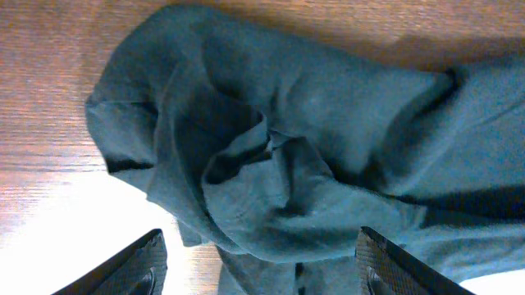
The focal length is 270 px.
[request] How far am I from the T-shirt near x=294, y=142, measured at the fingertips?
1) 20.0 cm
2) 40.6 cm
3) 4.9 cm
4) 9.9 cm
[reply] 4)
